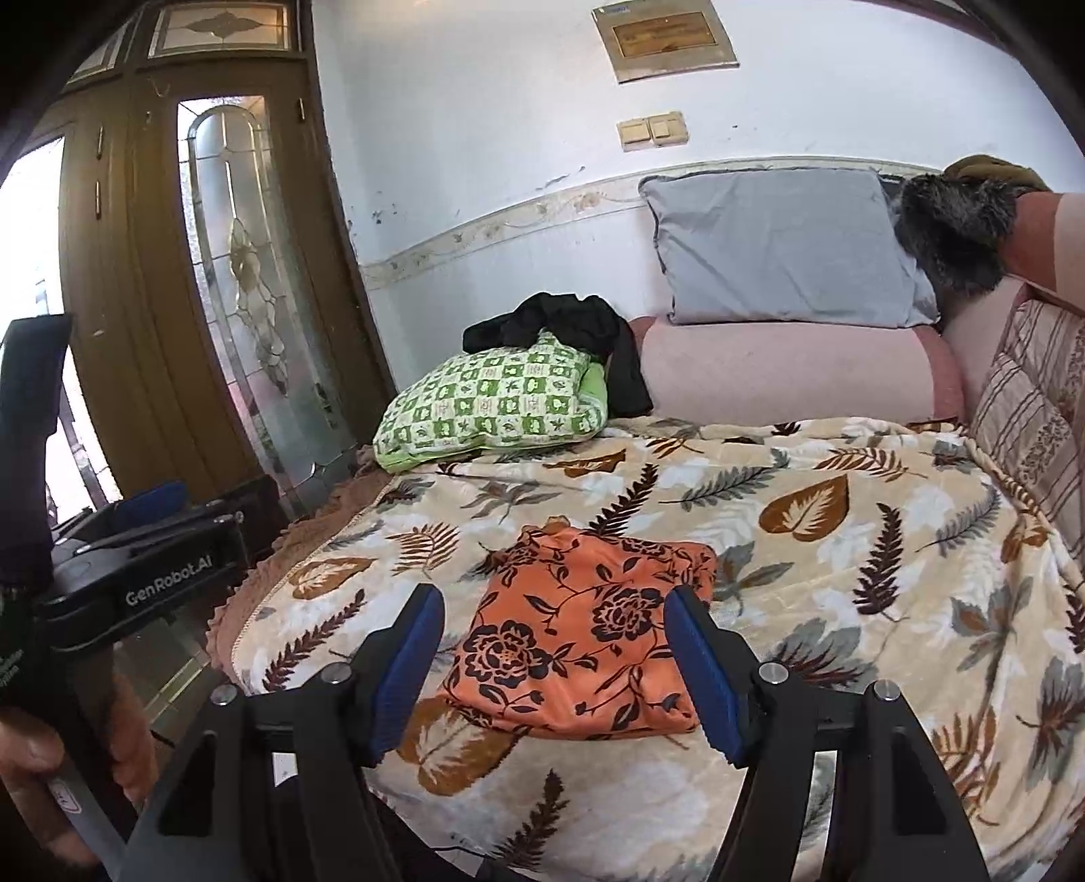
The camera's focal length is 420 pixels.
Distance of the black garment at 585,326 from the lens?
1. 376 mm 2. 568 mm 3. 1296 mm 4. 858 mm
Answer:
4
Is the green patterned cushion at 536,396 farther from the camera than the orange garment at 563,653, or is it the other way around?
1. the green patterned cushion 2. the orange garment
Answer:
1
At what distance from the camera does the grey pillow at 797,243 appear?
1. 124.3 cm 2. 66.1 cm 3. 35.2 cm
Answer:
2
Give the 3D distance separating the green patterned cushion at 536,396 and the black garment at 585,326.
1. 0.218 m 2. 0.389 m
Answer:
1
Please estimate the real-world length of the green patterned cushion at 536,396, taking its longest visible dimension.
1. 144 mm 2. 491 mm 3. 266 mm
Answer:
2
